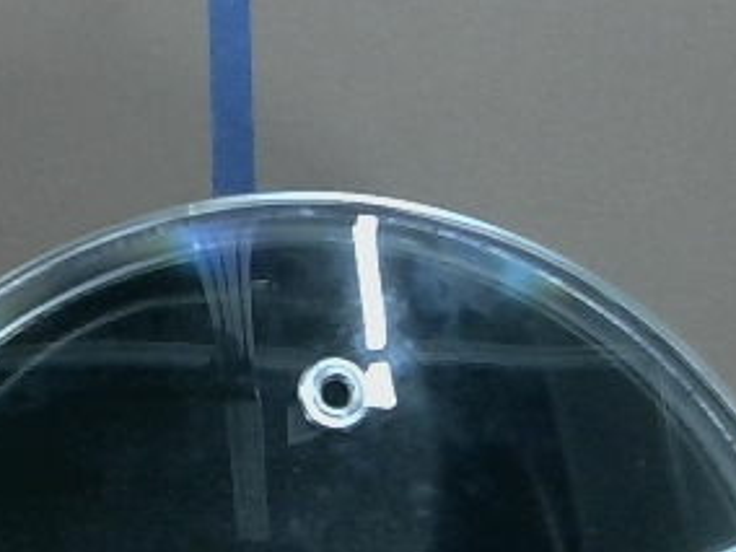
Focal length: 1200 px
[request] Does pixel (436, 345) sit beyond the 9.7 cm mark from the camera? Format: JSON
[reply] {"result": true}
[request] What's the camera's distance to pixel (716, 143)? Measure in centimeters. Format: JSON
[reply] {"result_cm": 31.4}
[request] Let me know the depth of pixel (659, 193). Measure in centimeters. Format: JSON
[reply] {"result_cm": 31.1}
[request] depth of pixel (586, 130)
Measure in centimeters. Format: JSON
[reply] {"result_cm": 30.7}
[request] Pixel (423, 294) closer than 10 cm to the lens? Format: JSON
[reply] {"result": false}
